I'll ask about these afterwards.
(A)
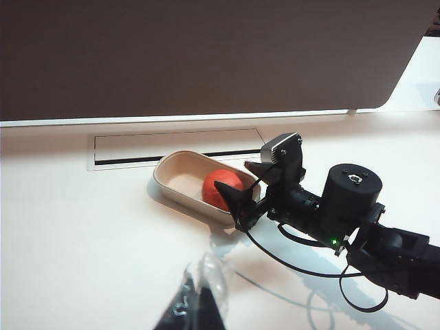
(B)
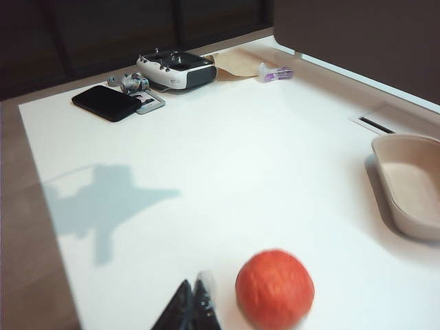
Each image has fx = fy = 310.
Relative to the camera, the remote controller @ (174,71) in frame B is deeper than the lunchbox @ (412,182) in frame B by 0.231 meters.
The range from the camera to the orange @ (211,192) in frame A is 0.526 meters.
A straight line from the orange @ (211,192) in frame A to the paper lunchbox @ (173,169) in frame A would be 0.109 meters long.
